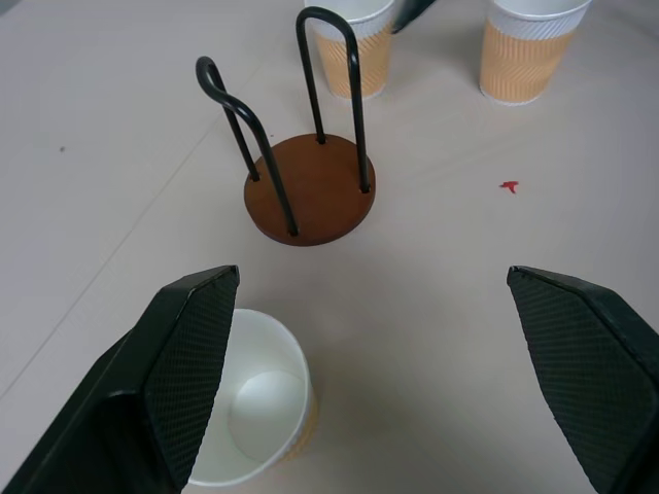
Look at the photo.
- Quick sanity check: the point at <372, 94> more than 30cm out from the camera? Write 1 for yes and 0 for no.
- 1
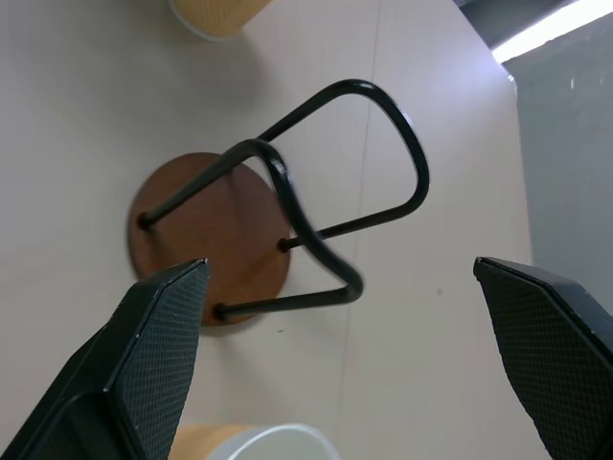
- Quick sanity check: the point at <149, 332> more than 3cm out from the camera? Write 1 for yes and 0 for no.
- 1
